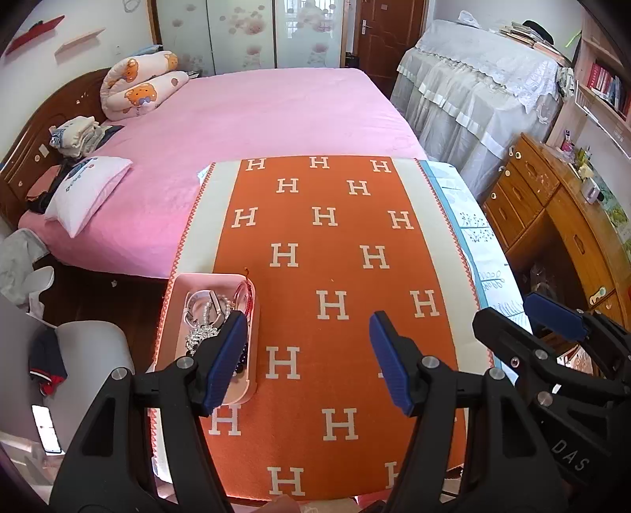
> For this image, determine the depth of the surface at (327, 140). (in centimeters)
Around 86.4 cm
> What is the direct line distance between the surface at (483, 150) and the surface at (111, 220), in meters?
Around 1.761 m
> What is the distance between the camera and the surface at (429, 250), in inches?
Around 16.3 in
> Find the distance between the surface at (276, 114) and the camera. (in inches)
Around 40.0 in
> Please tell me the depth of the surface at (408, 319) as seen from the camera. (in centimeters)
Around 33.9 cm
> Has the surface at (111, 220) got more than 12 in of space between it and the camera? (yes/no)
Yes
